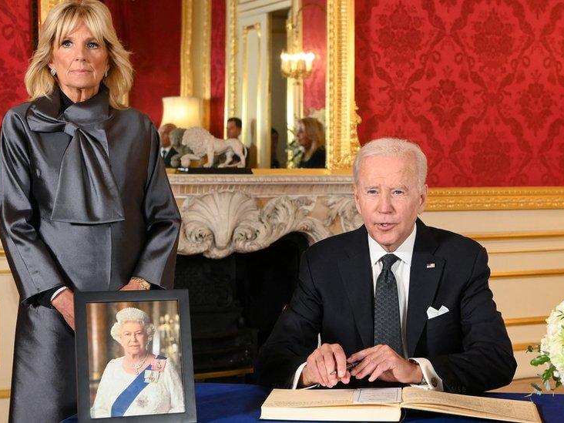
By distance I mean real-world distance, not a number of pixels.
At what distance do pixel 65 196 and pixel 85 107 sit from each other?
0.26m

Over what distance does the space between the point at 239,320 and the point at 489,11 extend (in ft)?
7.57

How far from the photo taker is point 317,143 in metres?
4.73

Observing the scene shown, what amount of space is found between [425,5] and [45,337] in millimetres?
3353

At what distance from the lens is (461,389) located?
2.14 metres

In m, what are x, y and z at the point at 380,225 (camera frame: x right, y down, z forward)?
(0.27, 0.04, 2.41)

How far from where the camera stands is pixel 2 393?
4197mm

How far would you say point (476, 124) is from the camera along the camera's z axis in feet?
17.0

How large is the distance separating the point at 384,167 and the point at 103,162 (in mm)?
772

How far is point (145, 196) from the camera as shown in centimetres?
260

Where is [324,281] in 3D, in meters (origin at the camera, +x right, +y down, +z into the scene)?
(0.12, 0.20, 2.50)

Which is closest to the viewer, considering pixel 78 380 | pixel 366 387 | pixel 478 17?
pixel 78 380

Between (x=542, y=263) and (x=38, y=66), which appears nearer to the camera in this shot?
(x=38, y=66)

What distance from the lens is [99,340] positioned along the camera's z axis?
176 centimetres

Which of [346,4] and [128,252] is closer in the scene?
[128,252]

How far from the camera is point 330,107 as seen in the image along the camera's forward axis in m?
4.75

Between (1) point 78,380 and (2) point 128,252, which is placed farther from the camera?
(2) point 128,252

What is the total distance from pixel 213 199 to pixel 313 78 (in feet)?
2.88

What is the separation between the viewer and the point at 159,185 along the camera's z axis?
2608 mm

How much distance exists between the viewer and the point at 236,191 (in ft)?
14.6

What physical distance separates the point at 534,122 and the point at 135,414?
4.12m

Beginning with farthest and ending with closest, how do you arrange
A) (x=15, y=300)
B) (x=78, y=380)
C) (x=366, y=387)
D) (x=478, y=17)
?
1. (x=478, y=17)
2. (x=15, y=300)
3. (x=366, y=387)
4. (x=78, y=380)

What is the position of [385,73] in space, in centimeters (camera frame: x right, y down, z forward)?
(58, -77, 495)
